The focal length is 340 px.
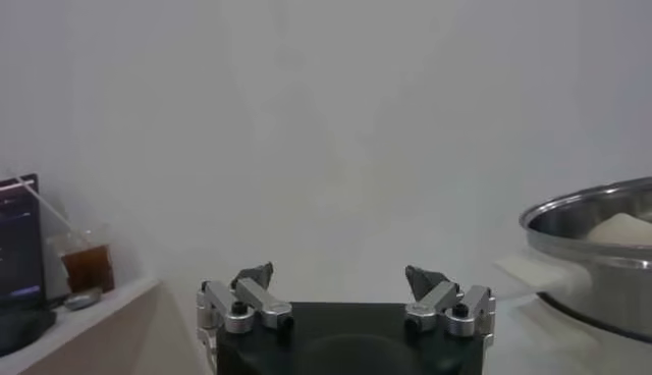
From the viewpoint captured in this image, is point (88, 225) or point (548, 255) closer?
point (548, 255)

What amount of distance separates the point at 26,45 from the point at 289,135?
1.747 ft

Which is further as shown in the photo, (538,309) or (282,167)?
(282,167)

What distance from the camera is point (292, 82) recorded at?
63.0 cm

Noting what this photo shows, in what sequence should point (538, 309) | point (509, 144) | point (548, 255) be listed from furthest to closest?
point (509, 144) → point (538, 309) → point (548, 255)

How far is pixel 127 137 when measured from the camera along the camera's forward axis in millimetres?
646

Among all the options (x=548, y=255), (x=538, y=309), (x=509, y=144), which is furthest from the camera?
(x=509, y=144)

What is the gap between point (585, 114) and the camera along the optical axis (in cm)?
62.4

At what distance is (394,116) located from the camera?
0.63 meters

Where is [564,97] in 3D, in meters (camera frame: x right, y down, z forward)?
(0.446, -0.172, 0.623)

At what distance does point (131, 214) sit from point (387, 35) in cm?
60.3

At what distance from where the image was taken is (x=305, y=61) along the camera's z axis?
2.055ft

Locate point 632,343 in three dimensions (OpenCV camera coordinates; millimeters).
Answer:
(238, 121, 260)

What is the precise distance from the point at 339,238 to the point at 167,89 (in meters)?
0.44

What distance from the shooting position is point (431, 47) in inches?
24.42

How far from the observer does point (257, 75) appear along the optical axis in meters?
0.63

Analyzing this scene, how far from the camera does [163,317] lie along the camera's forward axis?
2.232 ft

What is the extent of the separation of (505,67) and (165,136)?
658 millimetres

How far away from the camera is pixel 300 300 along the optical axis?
668mm

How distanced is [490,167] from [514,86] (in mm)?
158

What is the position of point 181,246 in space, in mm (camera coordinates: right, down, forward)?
(-290, 113, 663)

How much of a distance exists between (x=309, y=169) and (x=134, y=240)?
37.7 cm
